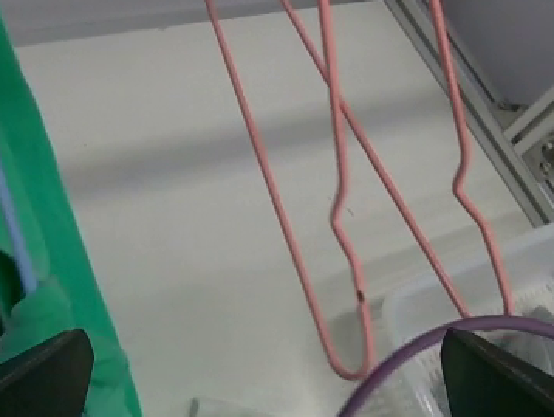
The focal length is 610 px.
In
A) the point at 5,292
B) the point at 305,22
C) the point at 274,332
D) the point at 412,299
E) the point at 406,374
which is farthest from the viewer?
the point at 305,22

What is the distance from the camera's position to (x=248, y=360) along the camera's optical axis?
1.836 ft

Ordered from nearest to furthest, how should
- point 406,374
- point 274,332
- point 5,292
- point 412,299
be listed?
point 5,292 → point 406,374 → point 412,299 → point 274,332

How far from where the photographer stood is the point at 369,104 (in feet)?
2.558

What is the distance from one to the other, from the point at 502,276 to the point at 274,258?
0.748 feet

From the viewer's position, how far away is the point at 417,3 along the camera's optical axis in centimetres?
85.6

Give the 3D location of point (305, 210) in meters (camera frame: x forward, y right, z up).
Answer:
(0.668, 0.031, -0.003)

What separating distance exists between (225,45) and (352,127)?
180 mm

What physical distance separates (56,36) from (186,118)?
0.171 metres

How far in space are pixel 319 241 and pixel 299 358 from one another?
0.136 meters

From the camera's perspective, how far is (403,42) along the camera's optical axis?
0.859m

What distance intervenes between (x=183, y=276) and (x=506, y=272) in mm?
337

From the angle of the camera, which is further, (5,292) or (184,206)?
(184,206)

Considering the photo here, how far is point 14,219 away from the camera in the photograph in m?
0.295

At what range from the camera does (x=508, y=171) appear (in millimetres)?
780

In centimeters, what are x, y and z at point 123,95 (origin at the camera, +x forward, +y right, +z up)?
(66.7, -16.6, 12.0)

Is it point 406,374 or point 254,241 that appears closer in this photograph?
point 406,374

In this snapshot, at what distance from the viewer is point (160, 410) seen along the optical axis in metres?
0.511

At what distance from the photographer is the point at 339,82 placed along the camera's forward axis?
0.782 metres

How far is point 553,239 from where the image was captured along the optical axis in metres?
0.635

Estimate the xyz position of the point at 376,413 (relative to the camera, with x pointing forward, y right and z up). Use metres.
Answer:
(0.572, 0.097, -0.198)

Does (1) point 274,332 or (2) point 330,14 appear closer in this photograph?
(1) point 274,332

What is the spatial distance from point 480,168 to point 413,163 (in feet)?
0.323
